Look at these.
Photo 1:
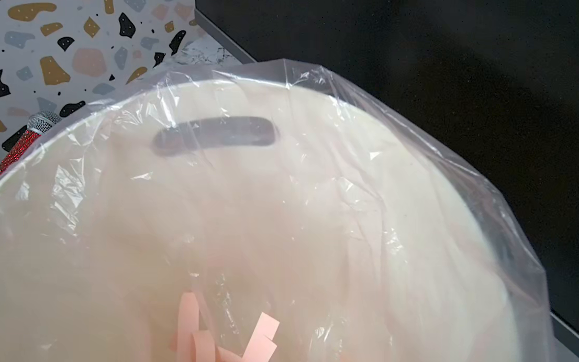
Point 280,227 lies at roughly 11.3 inches from the camera.
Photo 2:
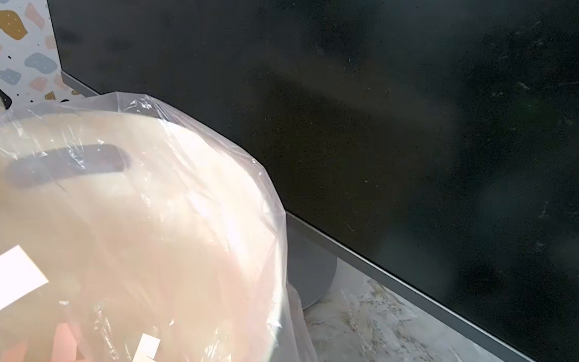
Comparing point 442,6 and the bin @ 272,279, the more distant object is point 442,6.
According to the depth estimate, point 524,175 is 8.5 inches from the camera.
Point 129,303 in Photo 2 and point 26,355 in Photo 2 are 3.4 inches apart.
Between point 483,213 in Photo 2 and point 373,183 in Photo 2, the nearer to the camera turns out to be point 483,213 in Photo 2.
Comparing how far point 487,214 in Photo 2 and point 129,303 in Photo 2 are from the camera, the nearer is point 487,214 in Photo 2.
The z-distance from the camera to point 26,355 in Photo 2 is 10.9 inches.
